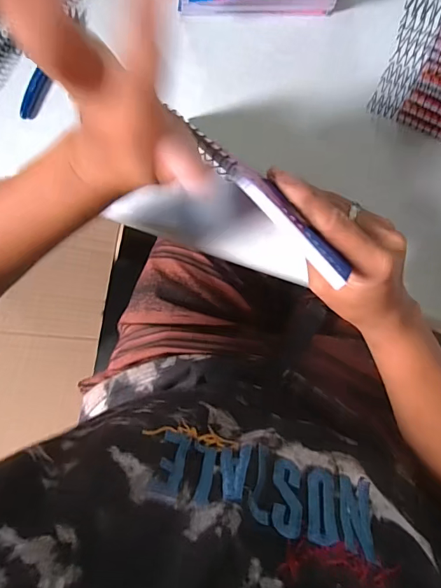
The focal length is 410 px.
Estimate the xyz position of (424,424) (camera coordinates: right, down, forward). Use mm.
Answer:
(144, 88, 300)

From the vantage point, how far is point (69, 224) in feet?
0.803

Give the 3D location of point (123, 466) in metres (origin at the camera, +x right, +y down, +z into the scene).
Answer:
(-0.052, 0.090, 0.242)

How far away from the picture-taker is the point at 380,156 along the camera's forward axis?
35.2 cm

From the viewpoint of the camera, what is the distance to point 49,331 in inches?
22.33

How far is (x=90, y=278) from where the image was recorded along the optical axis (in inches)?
22.71

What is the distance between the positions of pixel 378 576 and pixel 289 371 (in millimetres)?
230

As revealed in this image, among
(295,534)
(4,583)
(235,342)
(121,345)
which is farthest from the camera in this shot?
(121,345)

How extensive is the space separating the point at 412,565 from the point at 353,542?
0.031m

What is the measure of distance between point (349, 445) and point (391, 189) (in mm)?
215

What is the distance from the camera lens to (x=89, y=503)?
0.720ft

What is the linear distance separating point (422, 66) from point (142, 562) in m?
0.356

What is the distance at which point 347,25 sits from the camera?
1.161 feet

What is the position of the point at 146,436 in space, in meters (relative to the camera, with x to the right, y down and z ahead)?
(-0.044, 0.083, 0.267)

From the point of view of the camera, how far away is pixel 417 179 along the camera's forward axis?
0.346 m

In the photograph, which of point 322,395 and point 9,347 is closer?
point 322,395

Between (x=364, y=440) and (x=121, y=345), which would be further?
(x=121, y=345)

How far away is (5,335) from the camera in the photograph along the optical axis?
0.548 meters

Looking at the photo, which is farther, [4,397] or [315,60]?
[4,397]

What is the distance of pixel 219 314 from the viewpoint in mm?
505

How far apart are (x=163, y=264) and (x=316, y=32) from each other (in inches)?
12.87

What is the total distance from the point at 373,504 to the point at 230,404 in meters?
0.114

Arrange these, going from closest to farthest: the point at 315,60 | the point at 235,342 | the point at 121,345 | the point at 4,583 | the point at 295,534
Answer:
the point at 4,583, the point at 295,534, the point at 315,60, the point at 235,342, the point at 121,345
